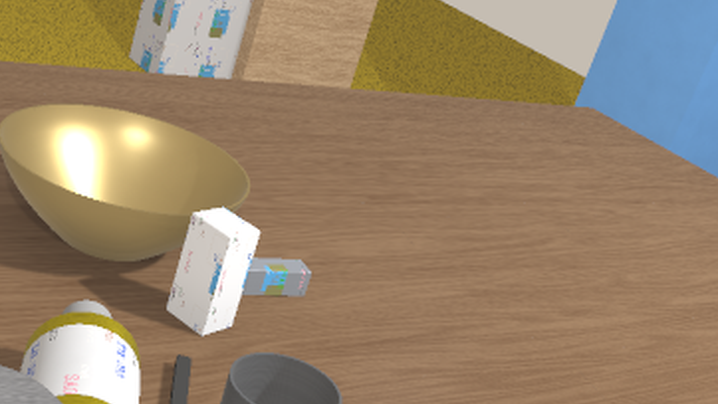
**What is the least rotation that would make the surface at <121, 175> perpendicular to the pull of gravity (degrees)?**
46

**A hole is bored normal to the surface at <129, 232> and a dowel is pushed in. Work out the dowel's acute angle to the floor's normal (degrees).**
56

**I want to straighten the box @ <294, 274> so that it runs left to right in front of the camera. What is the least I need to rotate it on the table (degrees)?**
29

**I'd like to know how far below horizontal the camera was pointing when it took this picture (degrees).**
21

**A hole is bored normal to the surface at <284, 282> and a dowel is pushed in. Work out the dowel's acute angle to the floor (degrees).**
2

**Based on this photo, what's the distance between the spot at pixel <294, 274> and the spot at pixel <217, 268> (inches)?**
4.3

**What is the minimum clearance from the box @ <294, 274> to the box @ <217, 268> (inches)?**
1.6

